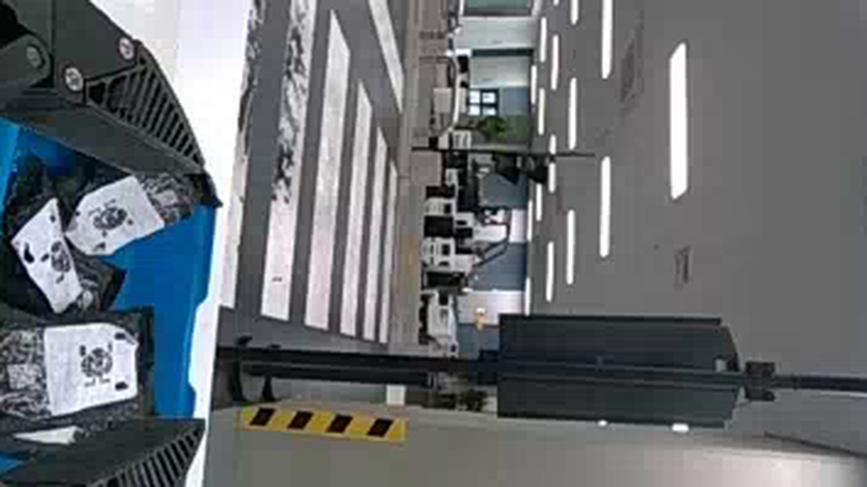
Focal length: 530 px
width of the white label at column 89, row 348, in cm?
6.1 cm
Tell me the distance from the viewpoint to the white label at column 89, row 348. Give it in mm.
367 mm
